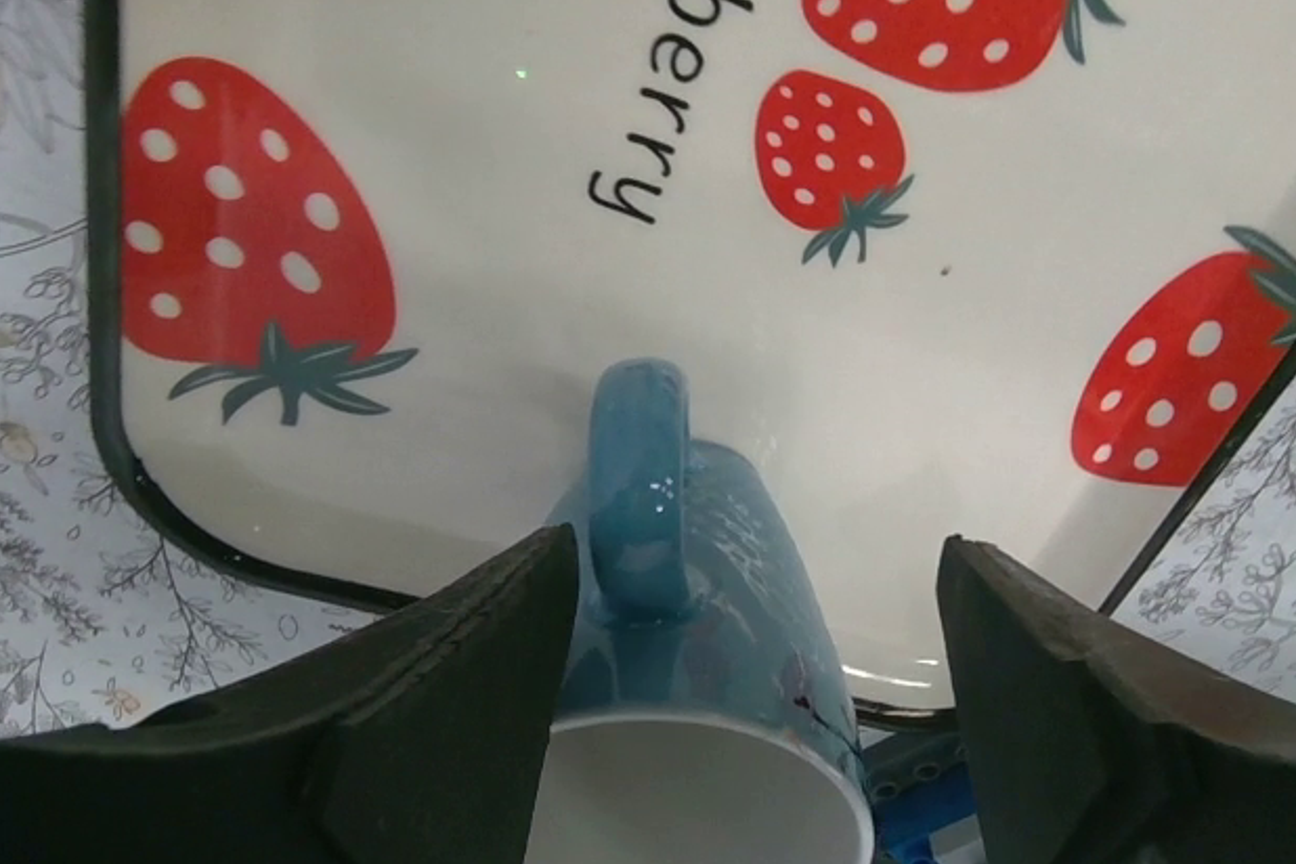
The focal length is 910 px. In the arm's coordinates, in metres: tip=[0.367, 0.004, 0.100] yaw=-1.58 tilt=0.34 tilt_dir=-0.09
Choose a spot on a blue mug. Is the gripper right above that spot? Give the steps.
Blue mug: pixel (718, 632)
Going straight down, the gripper lands at: (753, 350)
Error right in the image ≈ -0.007 m
Error up in the image ≈ -0.015 m
Image right, in the arm's axes = (cos(yaw), sin(yaw)) = (cos(-1.58), sin(-1.58)) = (-0.009, -1.000)
Image up, in the arm's axes = (-sin(yaw), cos(yaw)) = (1.000, -0.009)
Move = error right × image right + error up × image up = -0.007 × (-0.009, -1.000) + (-0.015) × (1.000, -0.009) = (-0.015, 0.007) m
Goal = tip + move = (0.367, 0.004) + (-0.015, 0.007) = (0.352, 0.011) m
Distance to move = √((-0.015)² + 0.007²) = 0.017 m
Lined up (within 0.02 m)? 0.017 < 0.02, so yes
